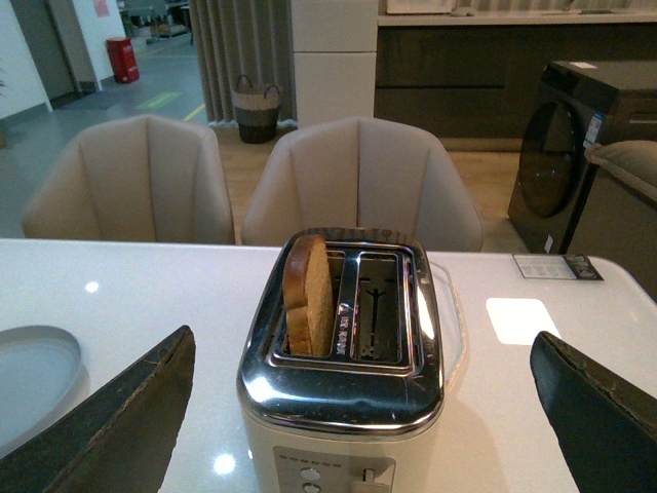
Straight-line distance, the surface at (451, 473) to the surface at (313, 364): 23.6 centimetres.
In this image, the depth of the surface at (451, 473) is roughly 41.9 centimetres.
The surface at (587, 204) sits 161.4 centimetres from the camera.
